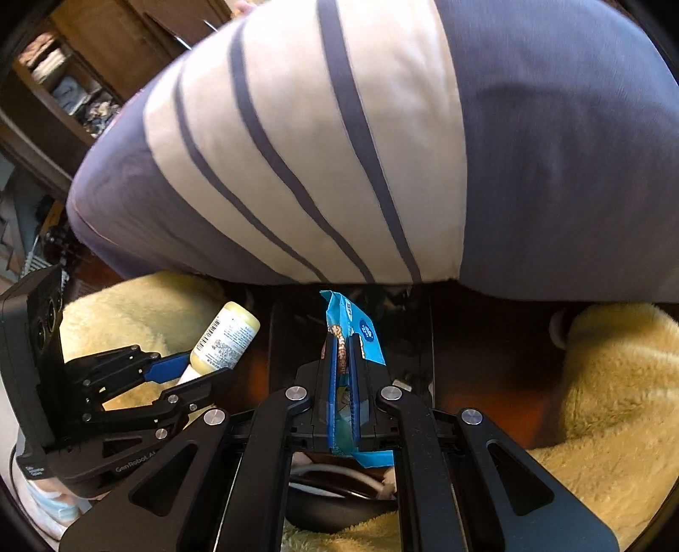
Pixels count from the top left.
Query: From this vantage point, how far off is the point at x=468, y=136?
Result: 3.5 in
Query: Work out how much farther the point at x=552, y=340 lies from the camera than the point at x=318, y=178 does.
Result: 9.1 in
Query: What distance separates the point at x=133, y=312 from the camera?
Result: 12.3 in
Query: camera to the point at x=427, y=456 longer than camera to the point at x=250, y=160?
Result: No
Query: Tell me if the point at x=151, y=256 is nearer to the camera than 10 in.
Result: No
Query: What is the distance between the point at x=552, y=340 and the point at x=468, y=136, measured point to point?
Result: 19.3 in
